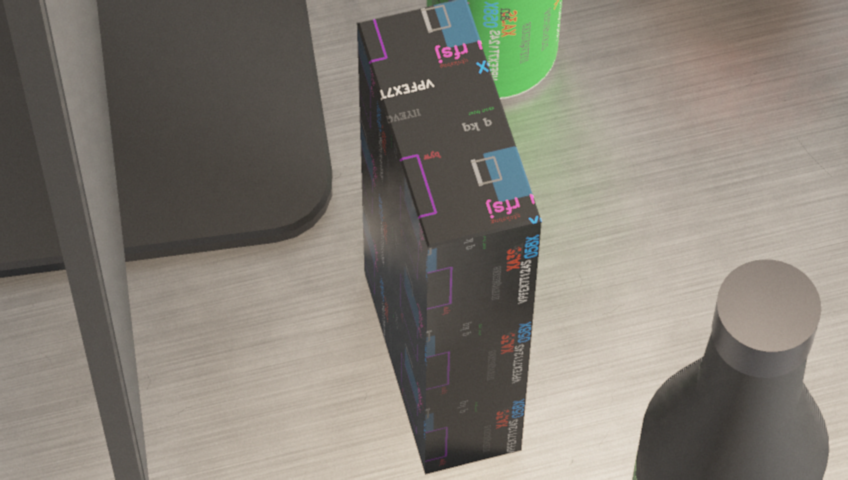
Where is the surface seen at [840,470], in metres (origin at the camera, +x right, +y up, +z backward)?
(0.155, -0.086, -1.002)

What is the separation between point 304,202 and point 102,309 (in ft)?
1.020

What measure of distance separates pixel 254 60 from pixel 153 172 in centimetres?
6.4

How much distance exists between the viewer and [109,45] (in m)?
1.080

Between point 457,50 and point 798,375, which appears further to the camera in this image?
point 457,50

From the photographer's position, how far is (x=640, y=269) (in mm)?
1043

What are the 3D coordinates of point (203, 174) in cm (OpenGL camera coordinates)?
(-8.6, 2.6, -105.1)

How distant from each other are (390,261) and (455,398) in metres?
0.053

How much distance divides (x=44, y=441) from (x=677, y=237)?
25.6 cm

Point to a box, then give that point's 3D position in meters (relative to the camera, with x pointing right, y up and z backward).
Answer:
[446, 233], at (0.007, 0.002, -0.849)

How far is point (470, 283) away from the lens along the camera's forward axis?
2.874 ft

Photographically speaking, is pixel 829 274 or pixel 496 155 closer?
pixel 496 155

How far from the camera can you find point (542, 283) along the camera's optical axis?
1.040 m

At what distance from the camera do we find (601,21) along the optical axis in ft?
3.604

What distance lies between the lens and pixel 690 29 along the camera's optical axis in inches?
43.19

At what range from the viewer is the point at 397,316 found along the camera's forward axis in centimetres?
96.8

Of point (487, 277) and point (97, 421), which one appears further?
point (97, 421)

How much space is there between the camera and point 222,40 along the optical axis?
3.548ft
